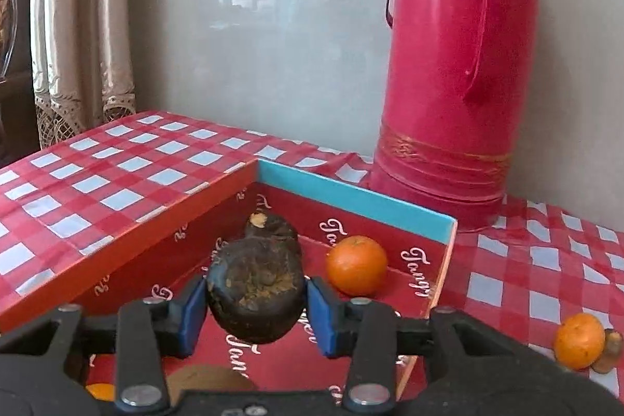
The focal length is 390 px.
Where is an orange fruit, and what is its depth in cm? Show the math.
Pixel: (357, 261)
Edge pixels: (326, 266), (387, 266)
Size in pixels = 387 - 326 = 61 px
True size ≈ 4.0 cm
Distance from the camera = focal length * true size / size in pixels = 390 * 4.0 / 61 = 25.6 cm
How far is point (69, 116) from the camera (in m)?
0.602
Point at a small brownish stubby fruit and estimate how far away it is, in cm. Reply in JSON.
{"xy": [202, 376], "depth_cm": 14.9}
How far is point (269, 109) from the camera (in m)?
0.556
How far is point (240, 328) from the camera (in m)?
0.117
